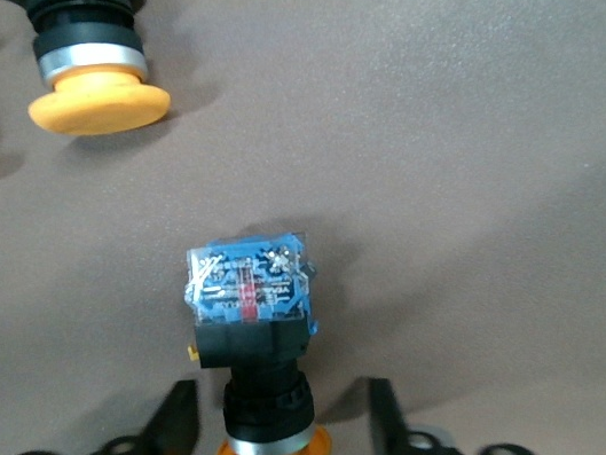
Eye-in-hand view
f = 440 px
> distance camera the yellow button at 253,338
roughly 13 cm
